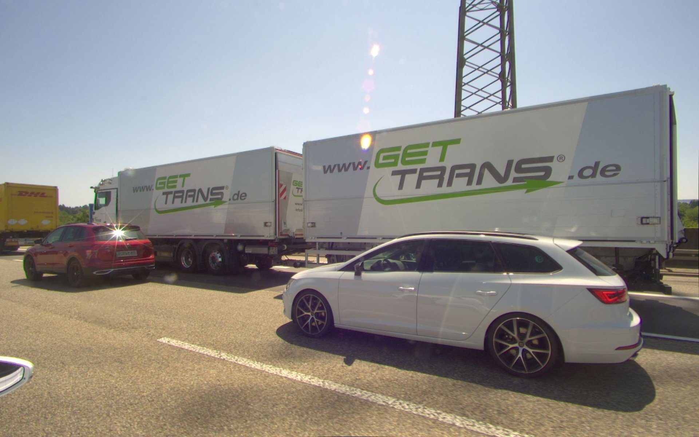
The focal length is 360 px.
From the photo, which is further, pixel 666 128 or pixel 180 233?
pixel 180 233

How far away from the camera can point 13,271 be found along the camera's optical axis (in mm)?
12516

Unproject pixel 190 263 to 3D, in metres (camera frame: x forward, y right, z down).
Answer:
(12.20, -5.43, 1.25)

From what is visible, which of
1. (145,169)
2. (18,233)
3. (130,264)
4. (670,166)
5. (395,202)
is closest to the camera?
(670,166)

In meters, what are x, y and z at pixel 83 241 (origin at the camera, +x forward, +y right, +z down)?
(9.21, -6.88, 0.41)

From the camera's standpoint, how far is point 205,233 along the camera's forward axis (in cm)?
1144

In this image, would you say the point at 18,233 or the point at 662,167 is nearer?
the point at 662,167

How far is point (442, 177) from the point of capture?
294 inches

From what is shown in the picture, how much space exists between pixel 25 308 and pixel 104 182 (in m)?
9.81

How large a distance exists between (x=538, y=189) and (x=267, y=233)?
6.77 metres

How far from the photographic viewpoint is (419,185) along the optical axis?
7708 millimetres

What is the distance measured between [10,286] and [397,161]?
34.1ft

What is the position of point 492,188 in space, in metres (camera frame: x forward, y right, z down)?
(6.95, 2.77, -0.68)

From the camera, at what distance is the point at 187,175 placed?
1201 centimetres

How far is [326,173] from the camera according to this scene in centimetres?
899

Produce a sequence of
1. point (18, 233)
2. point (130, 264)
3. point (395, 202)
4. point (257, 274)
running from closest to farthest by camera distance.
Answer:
point (395, 202), point (130, 264), point (257, 274), point (18, 233)

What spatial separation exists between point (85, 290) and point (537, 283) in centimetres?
958

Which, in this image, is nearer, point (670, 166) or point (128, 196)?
point (670, 166)

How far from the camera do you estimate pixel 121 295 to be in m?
7.98

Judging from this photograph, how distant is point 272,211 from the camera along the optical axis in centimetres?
990

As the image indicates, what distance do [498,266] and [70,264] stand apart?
34.4ft

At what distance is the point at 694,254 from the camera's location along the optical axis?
1099 centimetres

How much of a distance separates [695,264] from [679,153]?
30.9 ft
